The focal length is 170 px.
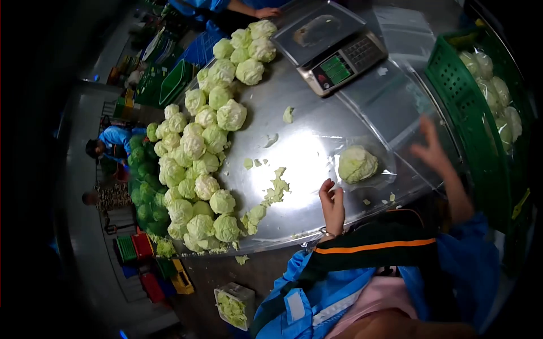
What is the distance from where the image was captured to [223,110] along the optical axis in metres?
0.69

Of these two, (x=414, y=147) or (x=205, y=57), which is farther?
(x=205, y=57)

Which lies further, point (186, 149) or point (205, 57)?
point (205, 57)

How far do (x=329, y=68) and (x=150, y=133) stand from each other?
141.1 centimetres

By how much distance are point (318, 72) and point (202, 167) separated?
2.150ft

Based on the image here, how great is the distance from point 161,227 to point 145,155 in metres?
0.63

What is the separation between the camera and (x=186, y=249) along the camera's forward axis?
3.632ft

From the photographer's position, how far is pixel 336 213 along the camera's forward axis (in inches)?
14.34

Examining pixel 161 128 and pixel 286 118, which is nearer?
pixel 286 118

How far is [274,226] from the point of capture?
2.270 feet

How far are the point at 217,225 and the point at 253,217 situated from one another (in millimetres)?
163

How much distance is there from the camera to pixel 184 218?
2.237 feet

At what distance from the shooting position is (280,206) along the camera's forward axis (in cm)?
67.8

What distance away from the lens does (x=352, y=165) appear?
44.4 centimetres

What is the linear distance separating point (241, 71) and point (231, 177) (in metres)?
0.49

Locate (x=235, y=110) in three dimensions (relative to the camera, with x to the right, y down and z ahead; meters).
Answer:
(-0.179, -0.229, 0.701)

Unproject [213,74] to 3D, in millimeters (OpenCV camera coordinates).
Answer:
(-281, -395, 655)

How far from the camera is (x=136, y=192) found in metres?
1.01

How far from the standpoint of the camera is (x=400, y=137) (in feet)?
1.54

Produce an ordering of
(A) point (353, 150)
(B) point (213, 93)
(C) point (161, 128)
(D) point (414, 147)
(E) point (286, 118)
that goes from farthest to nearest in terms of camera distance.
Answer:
(C) point (161, 128), (B) point (213, 93), (E) point (286, 118), (A) point (353, 150), (D) point (414, 147)

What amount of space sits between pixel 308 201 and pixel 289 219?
0.11 metres

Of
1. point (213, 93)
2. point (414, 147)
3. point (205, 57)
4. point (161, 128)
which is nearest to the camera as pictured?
point (414, 147)

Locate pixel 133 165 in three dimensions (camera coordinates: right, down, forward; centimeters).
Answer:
(-127.9, 0.7, 115.7)
